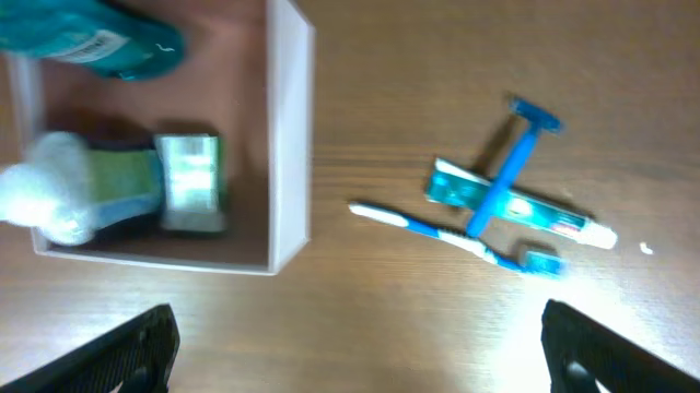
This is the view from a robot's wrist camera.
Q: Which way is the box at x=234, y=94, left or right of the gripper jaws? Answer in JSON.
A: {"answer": "left"}
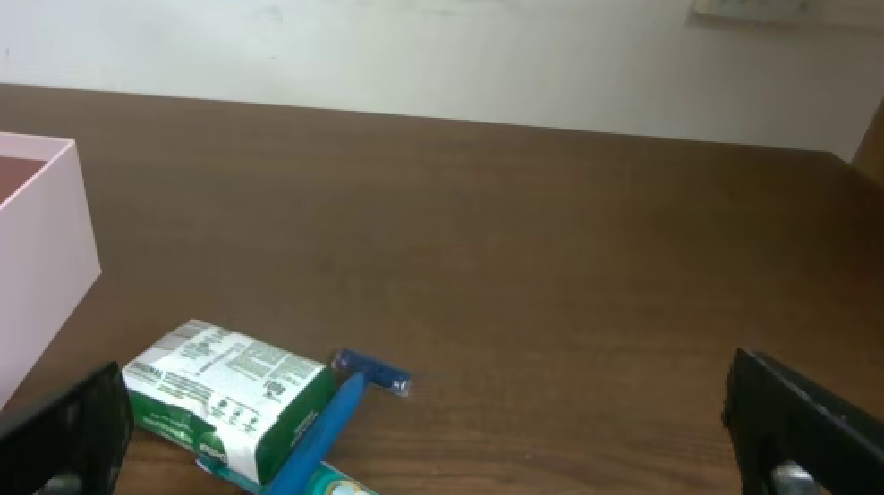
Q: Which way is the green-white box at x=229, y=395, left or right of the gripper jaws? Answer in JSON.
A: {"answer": "left"}
